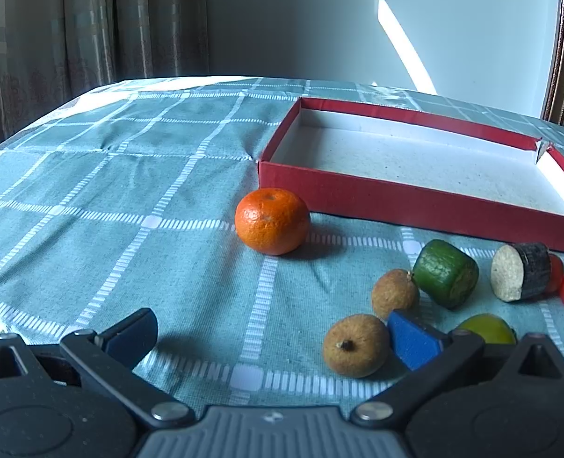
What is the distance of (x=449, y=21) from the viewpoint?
0.862 metres

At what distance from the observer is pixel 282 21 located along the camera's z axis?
3.493 feet

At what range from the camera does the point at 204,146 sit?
0.333 m

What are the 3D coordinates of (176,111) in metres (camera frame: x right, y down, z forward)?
(-0.140, -0.156, 0.429)

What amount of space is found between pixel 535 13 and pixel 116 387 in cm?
126.5

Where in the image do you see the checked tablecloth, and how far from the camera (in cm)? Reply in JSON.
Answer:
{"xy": [95, 193], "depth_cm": 26.2}

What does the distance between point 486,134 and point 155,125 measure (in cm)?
39.6

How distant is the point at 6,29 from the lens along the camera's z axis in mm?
499

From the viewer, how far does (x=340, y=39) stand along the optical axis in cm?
103.7

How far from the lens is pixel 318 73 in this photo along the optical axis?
1135mm

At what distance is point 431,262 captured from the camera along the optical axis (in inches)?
6.91

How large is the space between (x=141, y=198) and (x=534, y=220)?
0.297 meters

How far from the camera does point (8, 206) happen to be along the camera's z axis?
0.788 ft

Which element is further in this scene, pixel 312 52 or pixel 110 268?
pixel 312 52

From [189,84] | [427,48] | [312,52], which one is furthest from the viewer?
[312,52]

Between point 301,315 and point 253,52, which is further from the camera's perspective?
point 253,52

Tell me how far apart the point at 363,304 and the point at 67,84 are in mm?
898

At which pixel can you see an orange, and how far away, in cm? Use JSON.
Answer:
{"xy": [271, 219], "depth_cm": 19.4}

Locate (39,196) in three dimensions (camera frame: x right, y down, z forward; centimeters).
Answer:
(-21.4, -2.9, 25.4)
